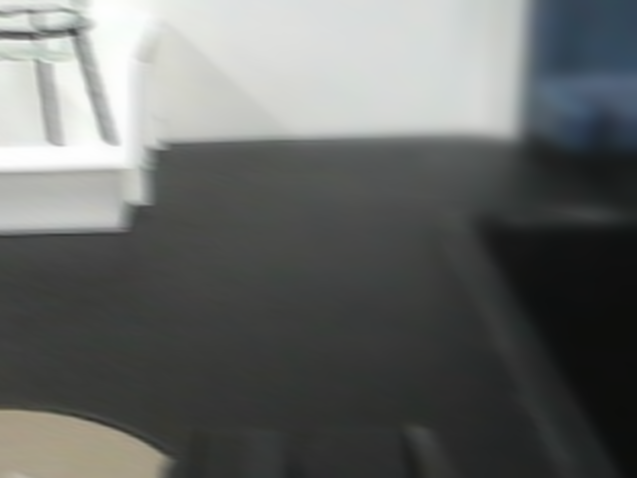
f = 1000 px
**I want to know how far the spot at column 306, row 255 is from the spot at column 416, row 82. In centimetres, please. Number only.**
28.9

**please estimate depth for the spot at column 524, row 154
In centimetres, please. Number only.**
84.2

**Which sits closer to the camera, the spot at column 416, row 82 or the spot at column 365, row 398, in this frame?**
spot at column 365, row 398

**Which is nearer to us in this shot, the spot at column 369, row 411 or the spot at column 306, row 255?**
spot at column 369, row 411

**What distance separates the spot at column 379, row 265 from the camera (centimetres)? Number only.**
64.0

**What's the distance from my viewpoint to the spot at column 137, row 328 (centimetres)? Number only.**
55.9

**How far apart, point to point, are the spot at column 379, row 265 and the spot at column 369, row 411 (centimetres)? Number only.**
17.3

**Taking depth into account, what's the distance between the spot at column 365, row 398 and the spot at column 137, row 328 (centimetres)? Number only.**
14.3

